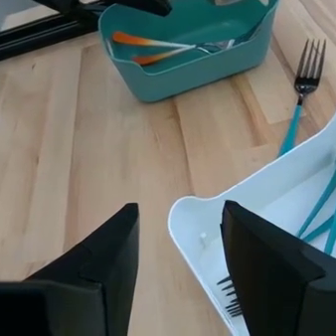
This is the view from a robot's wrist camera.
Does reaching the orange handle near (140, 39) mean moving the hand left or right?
left
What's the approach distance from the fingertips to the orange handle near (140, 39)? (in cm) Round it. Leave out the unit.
38
